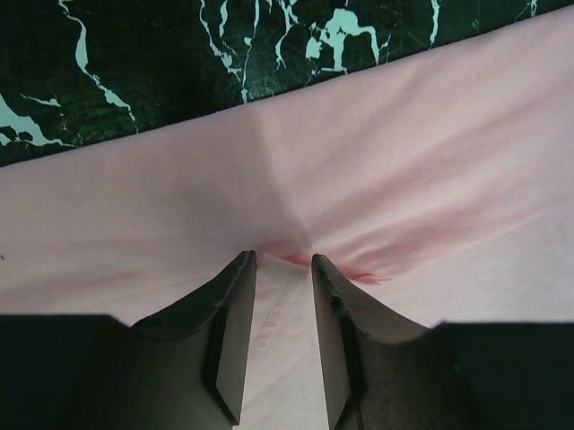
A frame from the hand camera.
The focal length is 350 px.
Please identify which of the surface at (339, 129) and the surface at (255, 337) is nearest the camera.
The surface at (339, 129)
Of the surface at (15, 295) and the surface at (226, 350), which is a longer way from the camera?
The surface at (15, 295)
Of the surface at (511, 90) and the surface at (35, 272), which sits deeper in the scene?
The surface at (511, 90)
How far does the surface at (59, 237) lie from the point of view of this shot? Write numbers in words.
One hundred thirty-five millimetres
